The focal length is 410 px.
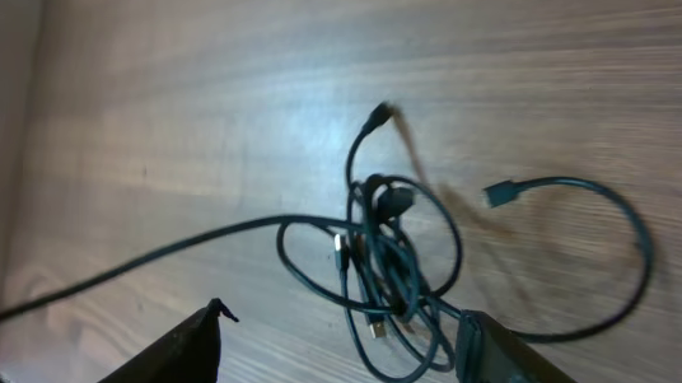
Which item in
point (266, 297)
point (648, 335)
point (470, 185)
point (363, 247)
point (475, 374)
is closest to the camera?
point (475, 374)

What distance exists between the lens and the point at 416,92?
1.199 feet

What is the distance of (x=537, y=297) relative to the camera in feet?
0.991

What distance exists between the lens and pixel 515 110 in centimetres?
31.8

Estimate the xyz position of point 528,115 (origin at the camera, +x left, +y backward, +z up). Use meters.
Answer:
(-0.144, -0.313, 0.059)

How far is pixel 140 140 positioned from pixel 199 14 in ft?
0.664

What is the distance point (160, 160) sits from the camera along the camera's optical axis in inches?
22.61

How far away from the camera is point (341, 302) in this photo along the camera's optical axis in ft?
1.231

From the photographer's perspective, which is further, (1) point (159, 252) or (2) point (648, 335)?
(1) point (159, 252)

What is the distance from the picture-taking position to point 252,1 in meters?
0.494

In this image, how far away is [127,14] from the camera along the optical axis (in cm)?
65.6

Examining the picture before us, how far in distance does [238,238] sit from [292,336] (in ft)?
0.417

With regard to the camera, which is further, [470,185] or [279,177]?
[279,177]

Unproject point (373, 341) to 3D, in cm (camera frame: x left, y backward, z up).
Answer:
(-2.9, -37.4, -13.5)

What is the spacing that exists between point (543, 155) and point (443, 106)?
0.299ft

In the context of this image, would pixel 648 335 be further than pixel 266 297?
No

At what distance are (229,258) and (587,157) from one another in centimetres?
37.6

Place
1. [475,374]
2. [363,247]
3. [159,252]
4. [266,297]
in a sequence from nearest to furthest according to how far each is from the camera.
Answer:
[475,374], [363,247], [266,297], [159,252]

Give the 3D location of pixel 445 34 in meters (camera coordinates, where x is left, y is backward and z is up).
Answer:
(-0.092, -0.353, 0.136)

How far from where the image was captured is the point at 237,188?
0.485 m

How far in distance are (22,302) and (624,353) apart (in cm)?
96.4

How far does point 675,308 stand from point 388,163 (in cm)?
22.8

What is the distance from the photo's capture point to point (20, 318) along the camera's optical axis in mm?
796
